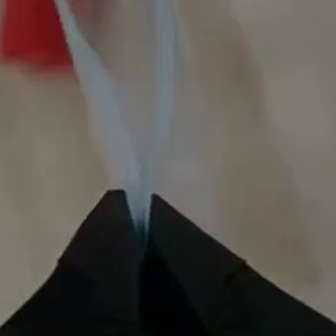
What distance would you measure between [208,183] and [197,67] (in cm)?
6.0

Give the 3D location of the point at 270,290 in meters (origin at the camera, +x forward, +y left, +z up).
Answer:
(0.071, -0.012, -0.015)

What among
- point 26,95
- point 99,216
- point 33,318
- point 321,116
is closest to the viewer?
point 33,318

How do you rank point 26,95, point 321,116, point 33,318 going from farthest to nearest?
point 26,95 > point 321,116 > point 33,318

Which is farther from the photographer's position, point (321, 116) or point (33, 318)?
point (321, 116)

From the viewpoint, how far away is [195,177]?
0.923ft

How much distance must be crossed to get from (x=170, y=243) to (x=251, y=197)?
0.196 meters

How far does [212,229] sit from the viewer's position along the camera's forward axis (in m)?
0.279

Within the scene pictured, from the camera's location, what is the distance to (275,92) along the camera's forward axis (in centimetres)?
27.8

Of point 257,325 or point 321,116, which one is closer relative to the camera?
point 257,325

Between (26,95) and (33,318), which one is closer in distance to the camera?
(33,318)

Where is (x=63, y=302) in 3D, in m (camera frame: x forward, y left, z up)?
(0.064, 0.012, -0.016)

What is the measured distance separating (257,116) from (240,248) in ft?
0.213

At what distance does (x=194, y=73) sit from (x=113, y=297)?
0.229 m

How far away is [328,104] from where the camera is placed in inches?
10.77

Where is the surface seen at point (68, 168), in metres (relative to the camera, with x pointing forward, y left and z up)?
(0.293, 0.054, 0.000)

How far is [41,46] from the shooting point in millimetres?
267

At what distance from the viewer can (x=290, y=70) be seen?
277 millimetres

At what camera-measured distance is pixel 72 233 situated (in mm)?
291

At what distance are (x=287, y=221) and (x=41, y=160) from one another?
0.130 metres

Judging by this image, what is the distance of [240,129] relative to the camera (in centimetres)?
28.0

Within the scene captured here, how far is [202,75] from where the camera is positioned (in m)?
0.284

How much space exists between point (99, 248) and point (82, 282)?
0.035 ft
